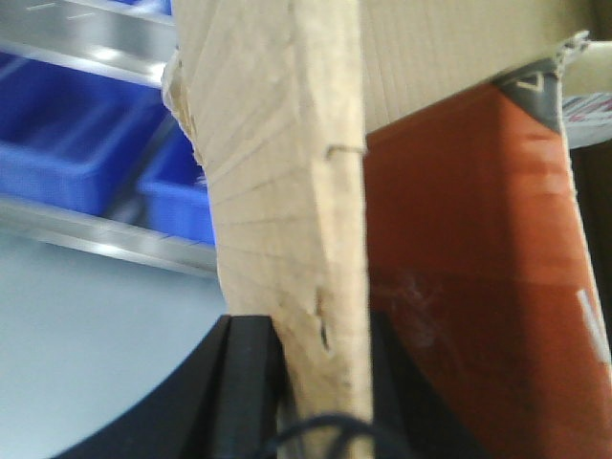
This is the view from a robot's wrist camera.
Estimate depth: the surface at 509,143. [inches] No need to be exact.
Its depth is about 6 in.
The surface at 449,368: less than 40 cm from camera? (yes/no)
yes
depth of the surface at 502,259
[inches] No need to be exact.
The surface at 502,259 sits about 6 in away.
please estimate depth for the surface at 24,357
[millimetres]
Maybe 1018 mm.
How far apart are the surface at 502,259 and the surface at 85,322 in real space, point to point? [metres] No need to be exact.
That's roughly 1.05 m.
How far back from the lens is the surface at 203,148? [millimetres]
The depth is 206 mm.
